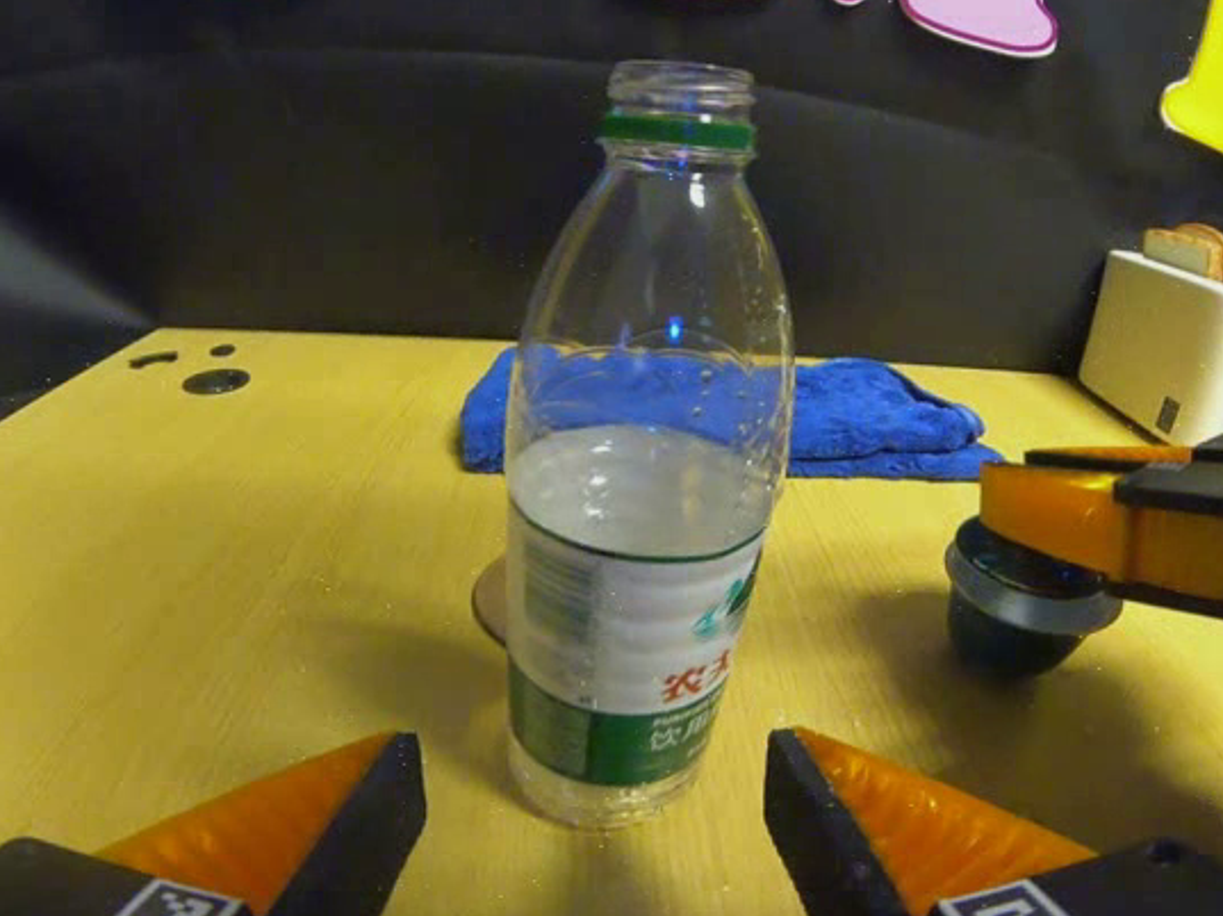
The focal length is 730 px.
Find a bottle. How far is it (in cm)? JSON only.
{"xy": [654, 338], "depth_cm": 12.8}
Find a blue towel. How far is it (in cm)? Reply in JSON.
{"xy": [877, 429], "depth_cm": 41.7}
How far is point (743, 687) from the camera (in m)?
0.248
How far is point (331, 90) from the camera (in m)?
0.468
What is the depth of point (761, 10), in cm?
44.0
